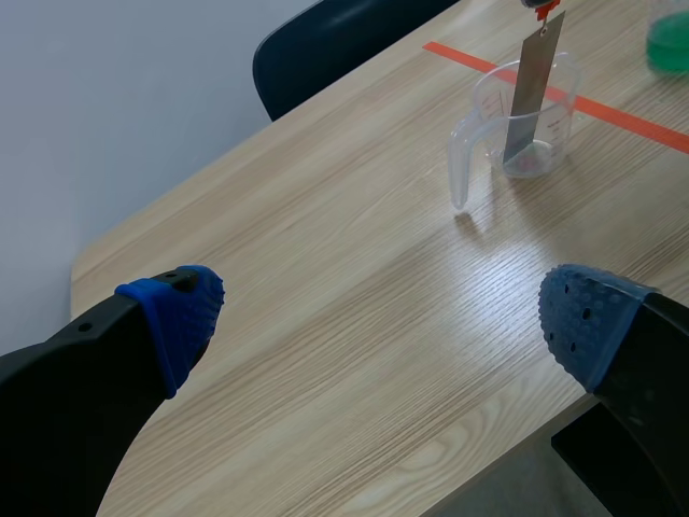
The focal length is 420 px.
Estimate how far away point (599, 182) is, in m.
0.387
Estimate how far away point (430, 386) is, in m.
0.330
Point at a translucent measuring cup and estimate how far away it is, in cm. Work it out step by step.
Location: (487, 124)
Endpoints: (449, 150), (575, 98)
Size in pixels = √((575 - 449)² + (150 - 98)²) = 136 px
Physical size ≈ 11.3 cm
Distance = focal length × physical size / size in pixels = 420 × 11.3 / 136 = 34.9 cm
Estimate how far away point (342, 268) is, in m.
0.440
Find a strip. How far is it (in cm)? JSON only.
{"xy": [635, 124], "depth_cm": 41.2}
